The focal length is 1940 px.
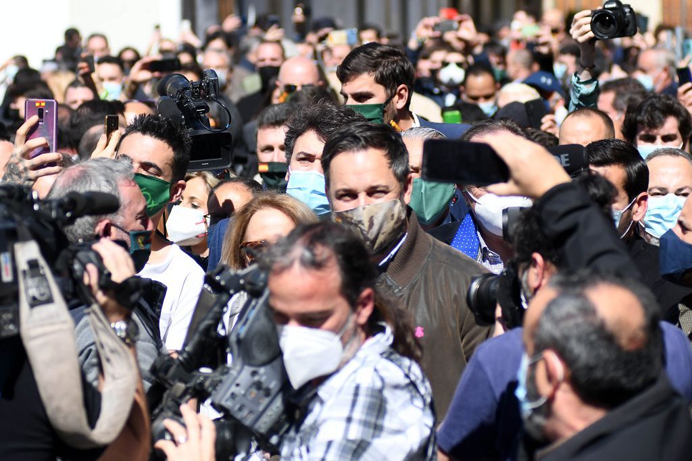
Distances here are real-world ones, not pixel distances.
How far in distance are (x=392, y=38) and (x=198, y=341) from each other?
2592cm

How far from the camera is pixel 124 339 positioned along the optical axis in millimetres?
5234

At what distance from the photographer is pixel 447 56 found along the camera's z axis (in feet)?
67.6

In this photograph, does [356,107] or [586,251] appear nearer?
[586,251]

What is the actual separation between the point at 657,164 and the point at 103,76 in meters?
11.4

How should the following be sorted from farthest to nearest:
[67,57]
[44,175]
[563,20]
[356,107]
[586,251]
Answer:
[563,20], [67,57], [356,107], [44,175], [586,251]

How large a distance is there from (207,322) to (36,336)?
676 mm

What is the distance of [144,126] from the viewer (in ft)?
29.2

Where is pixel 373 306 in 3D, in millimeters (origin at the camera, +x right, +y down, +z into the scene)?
(76, 210, 5383)

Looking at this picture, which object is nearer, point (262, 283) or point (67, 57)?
point (262, 283)

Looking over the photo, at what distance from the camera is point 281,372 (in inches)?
195

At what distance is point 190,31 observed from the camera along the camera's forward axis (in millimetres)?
34219

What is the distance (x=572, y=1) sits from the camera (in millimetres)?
57437

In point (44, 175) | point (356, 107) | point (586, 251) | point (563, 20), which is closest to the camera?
point (586, 251)

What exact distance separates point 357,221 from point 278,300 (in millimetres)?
1922

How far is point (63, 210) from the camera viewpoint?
4898 millimetres

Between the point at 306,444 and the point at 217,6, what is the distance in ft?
130

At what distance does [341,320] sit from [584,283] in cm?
92

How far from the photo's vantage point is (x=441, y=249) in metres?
7.06

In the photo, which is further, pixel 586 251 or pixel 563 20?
pixel 563 20

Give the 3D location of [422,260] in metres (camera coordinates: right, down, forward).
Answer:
(0.27, 0.11, 6.91)

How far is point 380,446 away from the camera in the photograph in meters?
4.76

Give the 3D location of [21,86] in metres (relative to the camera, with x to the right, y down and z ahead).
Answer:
(-3.02, -1.34, 18.05)
